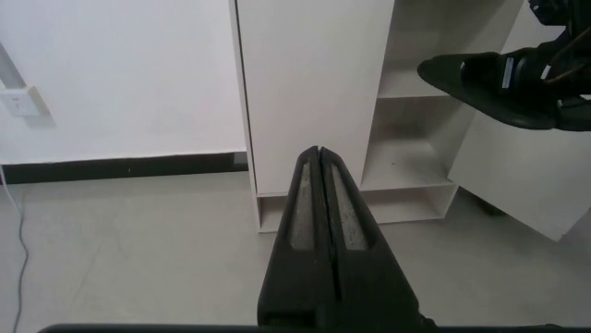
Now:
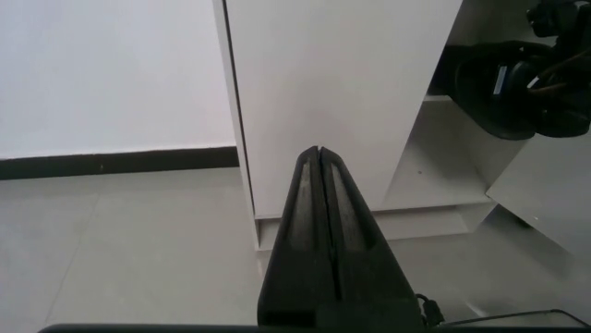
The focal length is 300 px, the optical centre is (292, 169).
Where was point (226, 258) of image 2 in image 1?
[234, 239]
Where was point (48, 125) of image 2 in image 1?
[92, 133]
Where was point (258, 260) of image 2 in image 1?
[259, 242]
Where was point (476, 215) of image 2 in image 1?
[443, 200]
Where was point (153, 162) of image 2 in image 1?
[173, 165]
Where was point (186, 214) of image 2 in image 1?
[199, 206]
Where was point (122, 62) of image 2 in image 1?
[156, 81]
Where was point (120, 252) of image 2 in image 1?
[145, 235]
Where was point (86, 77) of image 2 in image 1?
[127, 93]
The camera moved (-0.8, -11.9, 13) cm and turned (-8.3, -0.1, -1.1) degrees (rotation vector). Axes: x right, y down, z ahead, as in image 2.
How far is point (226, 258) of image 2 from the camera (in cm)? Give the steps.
Same point in image 1: (234, 239)
Lens distortion: small
Corrected for the turn = (234, 239) rotated by (8.3, 0.1, 1.1) degrees = (235, 193)
Parallax in y = 193 - 258 = -65 px
Pixels from centre = 193 - 169 = 24 px
Depth = (focal length * move down - pixels from centre * move ahead) / parallax = (300 * (-11.9) - 24 * 13) / (-65) = (-3570 - 312) / (-65) = -3882 / (-65) = 59.7 cm
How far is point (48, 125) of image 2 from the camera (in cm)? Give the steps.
Same point in image 1: (92, 133)
Lens distortion: small
Corrected for the turn = (92, 133) rotated by (8.3, 0.1, 1.1) degrees = (88, 84)
Parallax in y = 84 - 125 = -41 px
Pixels from centre = 84 - 169 = -85 px
Depth = (focal length * move down - pixels from centre * move ahead) / parallax = (300 * (-11.9) - (-85) * 13) / (-41) = (-3570 - (-1105)) / (-41) = -2465 / (-41) = 60.1 cm
